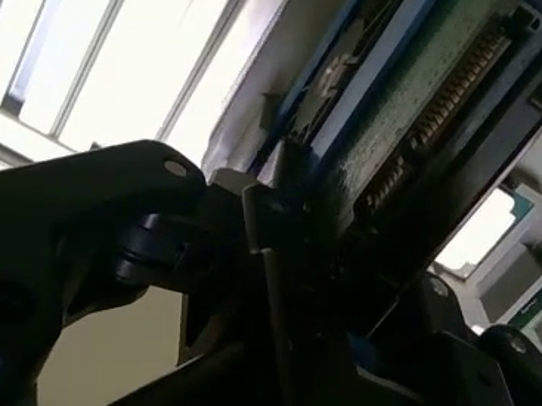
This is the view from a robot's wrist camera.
- I'm trying to figure out if the surface at (251, 213) or the surface at (206, 52) is closer to the camera. Which? Use a full sentence.
- In the depth comparison of the surface at (251, 213) and the surface at (206, 52), the closer one is the surface at (251, 213).
- I'm trying to figure out if the surface at (488, 19) or the surface at (208, 15) is closer to the camera. Which? Use a full sentence.
- In the depth comparison of the surface at (488, 19) and the surface at (208, 15), the closer one is the surface at (488, 19).
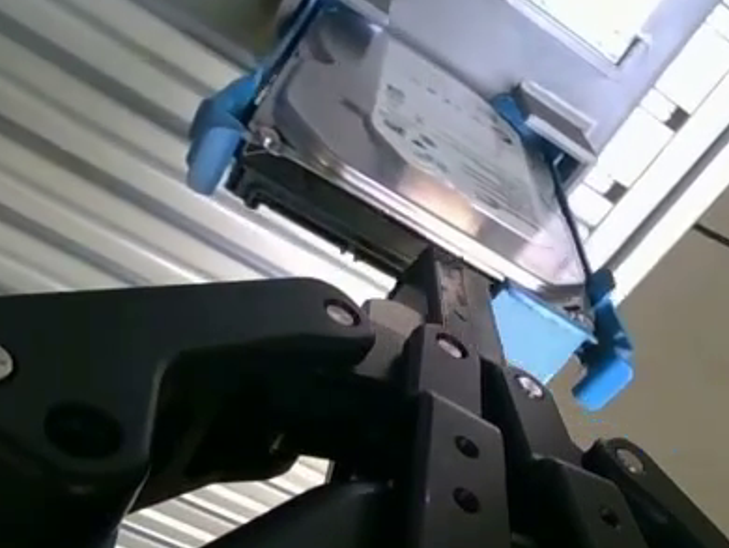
- I'm trying to figure out if the surface at (79, 461) or the surface at (193, 199) is closer to the camera. Which? Use a full sentence.
- In the depth comparison of the surface at (79, 461) and the surface at (193, 199), the closer one is the surface at (79, 461).
- I'm trying to figure out if the surface at (685, 292) or the surface at (219, 25) is closer to the camera. Which? Use a full sentence.
- In the depth comparison of the surface at (685, 292) and the surface at (219, 25), the closer one is the surface at (219, 25).
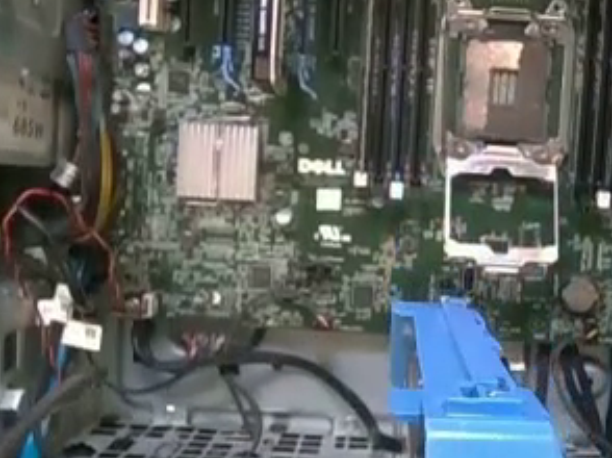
- I'm trying to figure out if the surface at (434, 406) or the surface at (252, 425) is closer to the camera. Which? Use a full sentence.
- In the depth comparison of the surface at (434, 406) and the surface at (252, 425), the closer one is the surface at (434, 406).
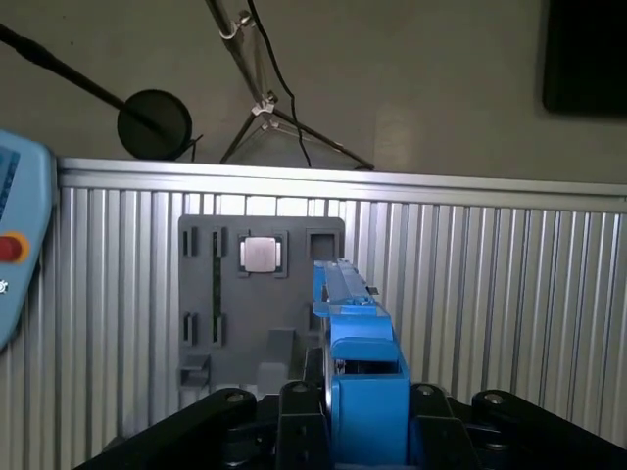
- I'm trying to figure out if the surface at (24, 303) or the surface at (490, 116) is closer to the camera. Which? Use a full sentence.
- In the depth comparison of the surface at (24, 303) and the surface at (490, 116), the closer one is the surface at (24, 303).
